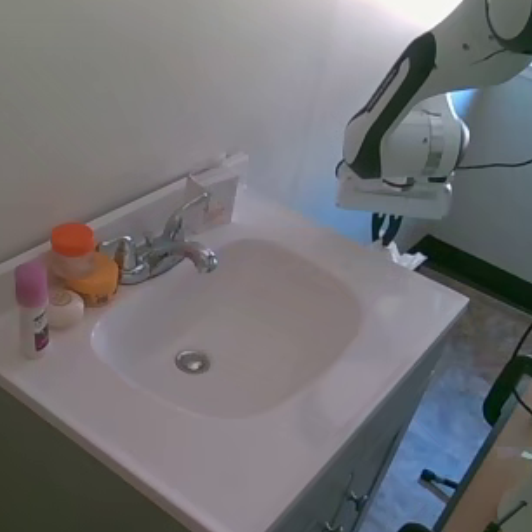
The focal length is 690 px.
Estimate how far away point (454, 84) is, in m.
0.835
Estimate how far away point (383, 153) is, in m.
0.968
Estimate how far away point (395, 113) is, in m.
0.898
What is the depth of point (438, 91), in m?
0.849
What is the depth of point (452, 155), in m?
0.993
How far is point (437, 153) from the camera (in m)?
0.987
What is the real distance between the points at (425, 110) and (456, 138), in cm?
6.3
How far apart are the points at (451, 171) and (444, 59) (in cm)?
22.9
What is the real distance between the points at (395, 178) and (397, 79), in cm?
16.3
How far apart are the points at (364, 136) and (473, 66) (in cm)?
19.1
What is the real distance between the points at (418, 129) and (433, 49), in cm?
16.5
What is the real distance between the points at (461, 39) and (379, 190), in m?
0.385
